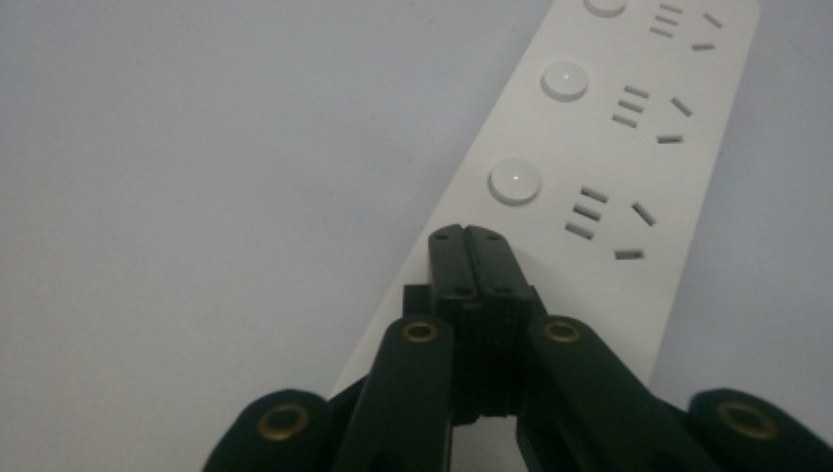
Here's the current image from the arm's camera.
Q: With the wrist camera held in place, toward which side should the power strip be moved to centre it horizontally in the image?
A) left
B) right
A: A) left
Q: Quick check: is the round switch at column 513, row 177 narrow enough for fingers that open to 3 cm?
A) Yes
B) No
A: A) Yes
